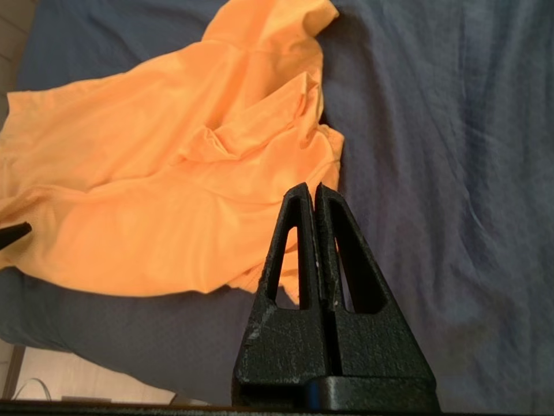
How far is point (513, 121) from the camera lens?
0.903 feet

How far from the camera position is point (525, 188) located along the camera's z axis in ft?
0.85

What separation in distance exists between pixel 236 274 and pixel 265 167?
102 millimetres

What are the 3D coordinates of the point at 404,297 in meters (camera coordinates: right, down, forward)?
(0.095, 0.067, 0.275)

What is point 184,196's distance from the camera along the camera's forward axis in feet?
1.27

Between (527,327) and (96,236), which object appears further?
(96,236)

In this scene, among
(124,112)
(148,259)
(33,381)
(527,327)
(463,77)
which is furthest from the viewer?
(33,381)

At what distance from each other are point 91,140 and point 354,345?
1.623 feet

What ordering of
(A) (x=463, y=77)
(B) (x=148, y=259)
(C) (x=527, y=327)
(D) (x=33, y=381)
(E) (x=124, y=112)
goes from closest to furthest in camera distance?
1. (C) (x=527, y=327)
2. (A) (x=463, y=77)
3. (B) (x=148, y=259)
4. (E) (x=124, y=112)
5. (D) (x=33, y=381)

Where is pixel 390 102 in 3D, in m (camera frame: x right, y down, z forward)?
(0.097, -0.091, 0.317)

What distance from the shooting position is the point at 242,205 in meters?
0.35

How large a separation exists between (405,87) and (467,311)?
7.40 inches

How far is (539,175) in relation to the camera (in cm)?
25.8

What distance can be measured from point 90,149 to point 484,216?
45.2 centimetres

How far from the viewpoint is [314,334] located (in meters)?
0.08

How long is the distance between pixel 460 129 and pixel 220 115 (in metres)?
0.23

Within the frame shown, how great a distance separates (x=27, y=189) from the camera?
0.50m

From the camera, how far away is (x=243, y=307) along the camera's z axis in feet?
1.11

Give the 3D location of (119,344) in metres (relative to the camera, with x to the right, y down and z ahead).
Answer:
(-0.172, 0.148, 0.402)

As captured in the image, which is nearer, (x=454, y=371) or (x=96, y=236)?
(x=454, y=371)

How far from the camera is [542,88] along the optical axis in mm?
272

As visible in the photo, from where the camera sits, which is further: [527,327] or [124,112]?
[124,112]

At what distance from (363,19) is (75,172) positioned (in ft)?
1.28
